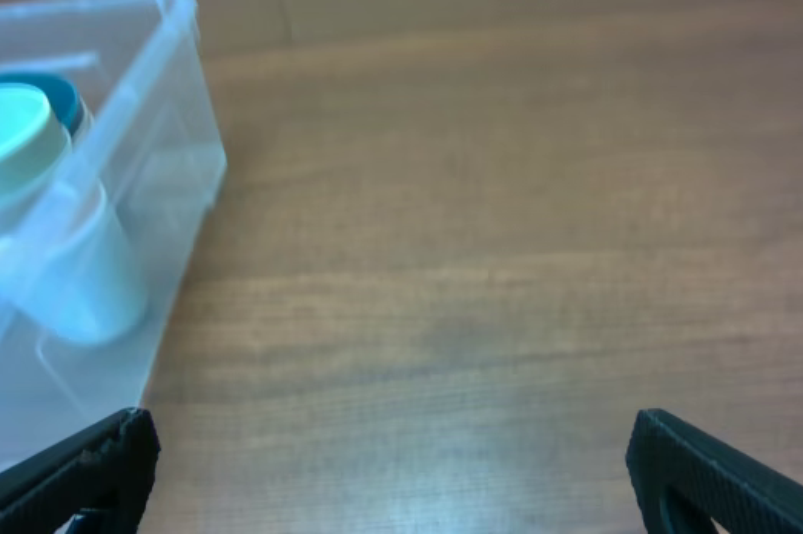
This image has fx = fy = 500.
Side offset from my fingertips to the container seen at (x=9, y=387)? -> 5.5 inches to the left, more or less.
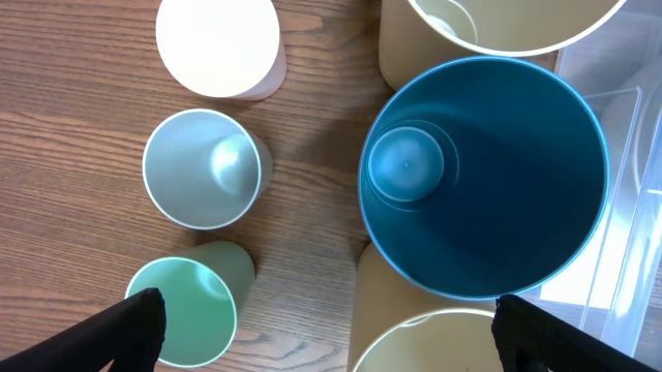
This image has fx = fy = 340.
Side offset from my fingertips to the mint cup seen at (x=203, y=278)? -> 4.6 inches to the left, more or less.
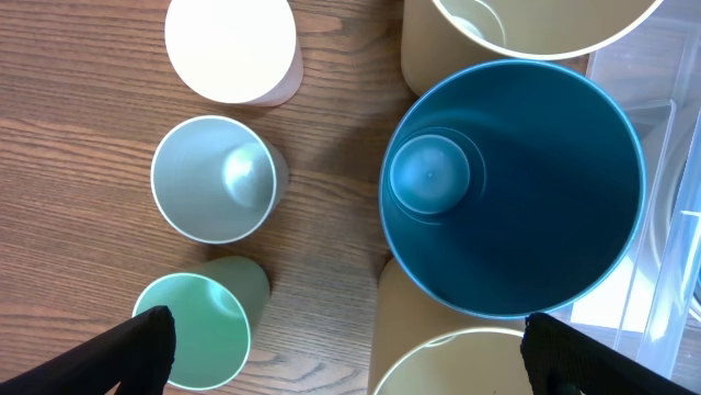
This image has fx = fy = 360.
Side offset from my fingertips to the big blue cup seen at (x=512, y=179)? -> 3.9 inches to the right, more or less.
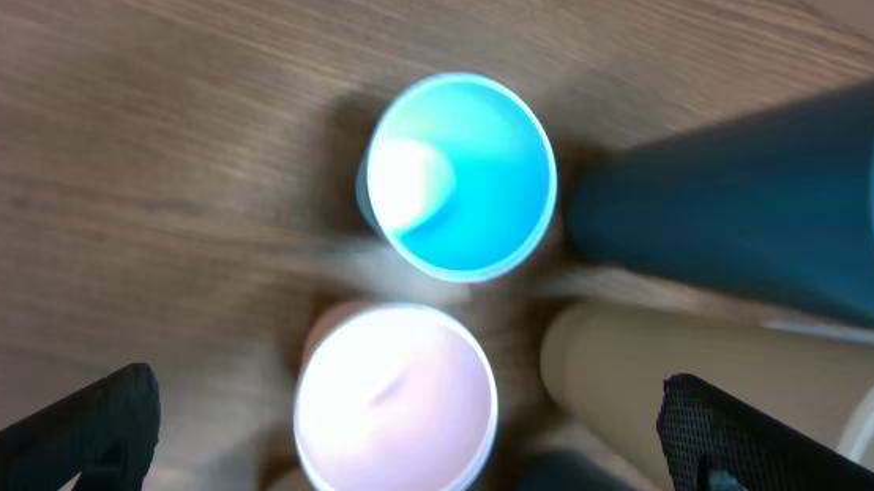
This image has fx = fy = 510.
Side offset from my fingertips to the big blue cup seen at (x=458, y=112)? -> 0.8 inches to the right, more or less.
